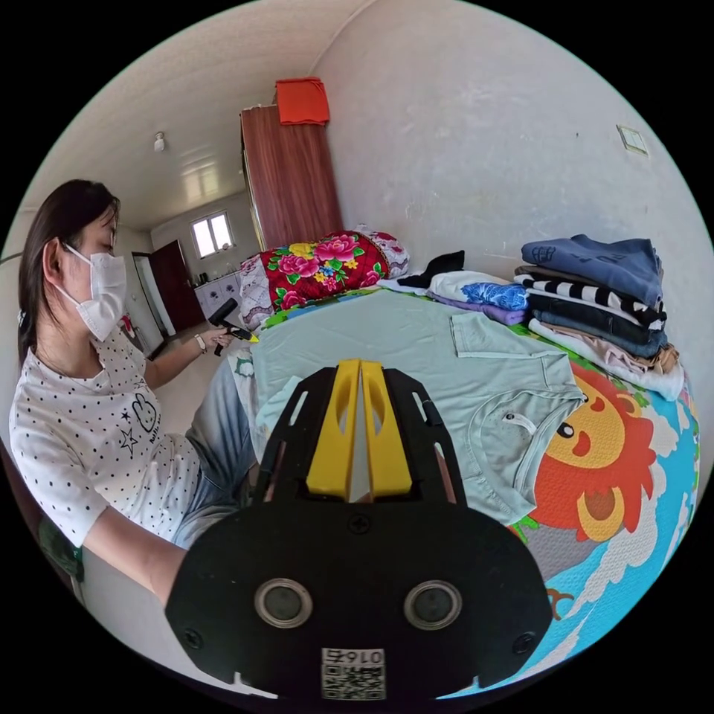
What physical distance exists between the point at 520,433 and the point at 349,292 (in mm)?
1237

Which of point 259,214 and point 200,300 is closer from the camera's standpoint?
point 259,214

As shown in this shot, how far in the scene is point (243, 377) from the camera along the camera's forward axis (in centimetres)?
80.1

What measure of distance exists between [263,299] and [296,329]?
1.453 feet

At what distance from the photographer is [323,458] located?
0.066 m

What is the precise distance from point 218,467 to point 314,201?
2.424m

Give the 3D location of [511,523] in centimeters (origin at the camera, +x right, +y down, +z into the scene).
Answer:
(18.1, 19.2, 16.2)

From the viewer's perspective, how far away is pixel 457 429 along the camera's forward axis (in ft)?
1.032

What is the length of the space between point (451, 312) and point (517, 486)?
0.690 metres

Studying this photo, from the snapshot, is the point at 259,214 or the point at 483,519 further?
the point at 259,214

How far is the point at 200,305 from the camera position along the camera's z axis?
5.031m

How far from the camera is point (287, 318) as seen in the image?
3.497ft

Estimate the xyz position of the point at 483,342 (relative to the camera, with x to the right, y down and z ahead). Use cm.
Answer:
(35.0, -5.4, 52.6)

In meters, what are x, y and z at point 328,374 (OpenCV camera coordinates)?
(-0.015, 0.006, 0.103)

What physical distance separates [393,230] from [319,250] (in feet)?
2.070

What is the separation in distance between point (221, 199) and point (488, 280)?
24.459ft

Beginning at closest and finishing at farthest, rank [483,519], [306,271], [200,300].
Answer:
1. [483,519]
2. [306,271]
3. [200,300]

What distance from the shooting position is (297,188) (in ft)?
5.535

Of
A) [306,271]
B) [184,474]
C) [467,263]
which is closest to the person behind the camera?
[184,474]

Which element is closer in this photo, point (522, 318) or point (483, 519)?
point (483, 519)

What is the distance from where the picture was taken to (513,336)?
0.511m

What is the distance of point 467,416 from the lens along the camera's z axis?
332 millimetres

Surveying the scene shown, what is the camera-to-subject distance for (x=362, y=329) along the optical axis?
762 millimetres
